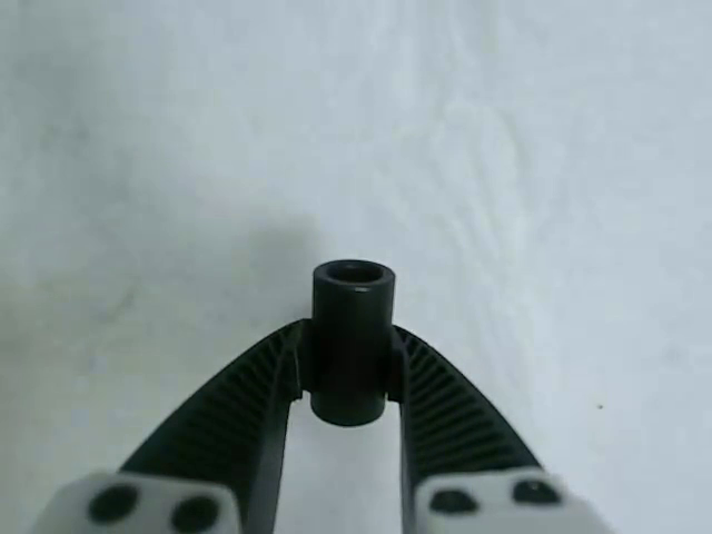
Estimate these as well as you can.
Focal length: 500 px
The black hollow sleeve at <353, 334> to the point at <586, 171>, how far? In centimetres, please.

approximately 7.9 centimetres

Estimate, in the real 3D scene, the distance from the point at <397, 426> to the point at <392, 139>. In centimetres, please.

approximately 8.6 centimetres

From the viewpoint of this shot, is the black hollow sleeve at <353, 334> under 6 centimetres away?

no

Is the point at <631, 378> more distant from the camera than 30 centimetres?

no

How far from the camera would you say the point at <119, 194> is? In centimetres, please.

approximately 14.7 centimetres

